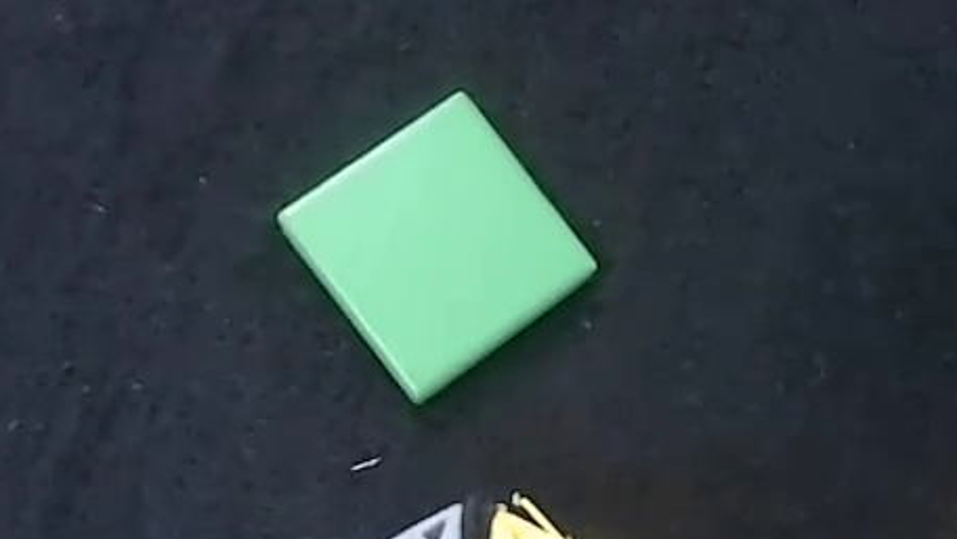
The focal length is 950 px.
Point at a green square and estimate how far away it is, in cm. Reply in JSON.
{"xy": [437, 246], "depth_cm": 14.4}
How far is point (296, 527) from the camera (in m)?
0.14
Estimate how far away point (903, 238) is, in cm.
16.0
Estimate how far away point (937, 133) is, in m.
0.16
